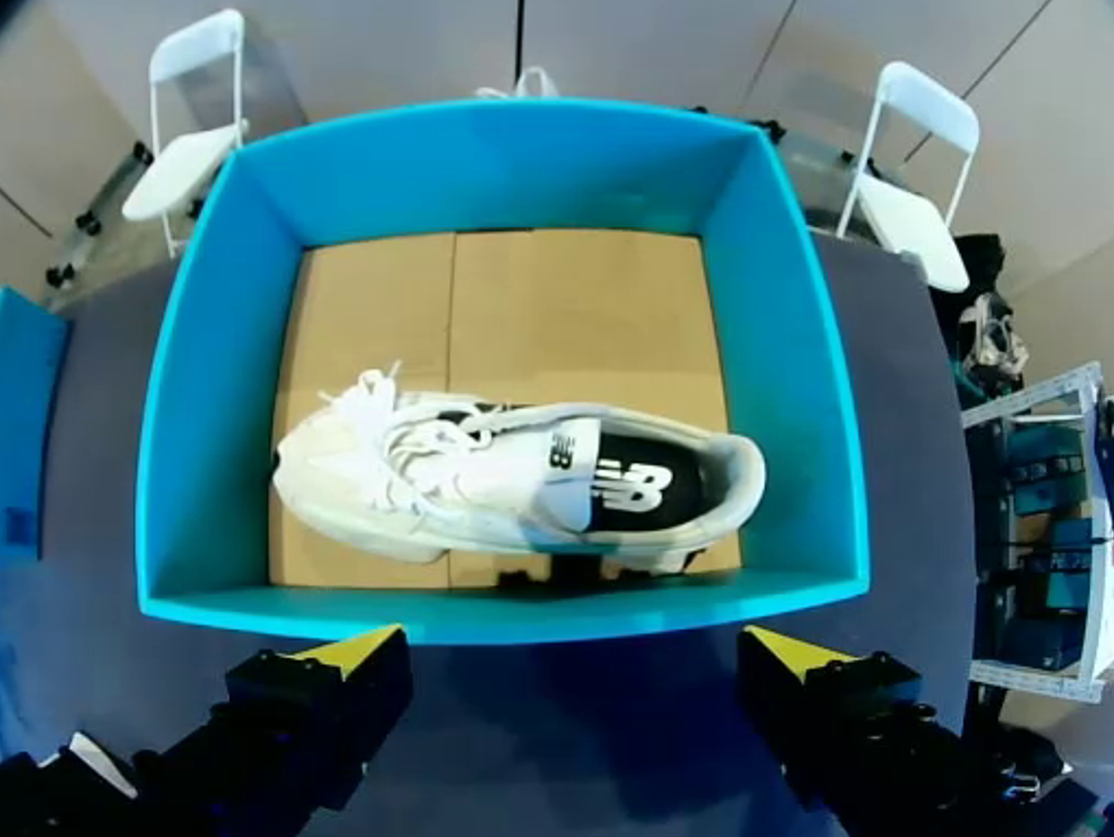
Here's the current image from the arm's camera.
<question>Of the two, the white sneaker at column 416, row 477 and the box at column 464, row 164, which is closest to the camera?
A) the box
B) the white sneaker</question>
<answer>B</answer>
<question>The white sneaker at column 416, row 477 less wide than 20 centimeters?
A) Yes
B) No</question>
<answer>A</answer>
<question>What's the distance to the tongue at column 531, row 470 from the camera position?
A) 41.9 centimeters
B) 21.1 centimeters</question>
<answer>B</answer>
